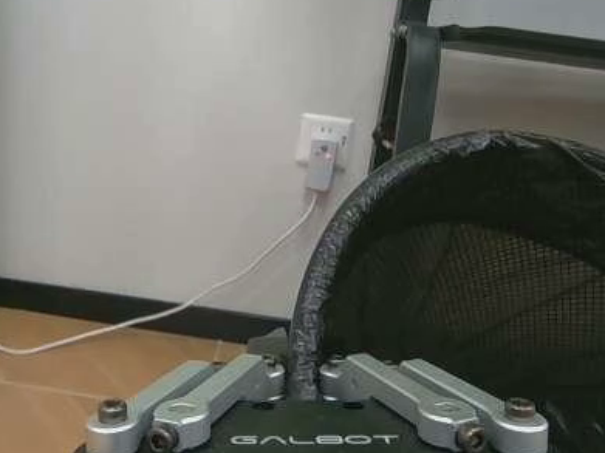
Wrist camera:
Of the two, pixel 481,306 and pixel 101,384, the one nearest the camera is pixel 481,306.
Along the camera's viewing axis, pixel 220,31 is thirty-nine inches out.
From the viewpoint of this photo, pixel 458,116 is forty inches away.
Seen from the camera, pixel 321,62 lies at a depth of thirty-nine inches.
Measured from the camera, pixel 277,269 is forty-three inches away.
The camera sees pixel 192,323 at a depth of forty-four inches.
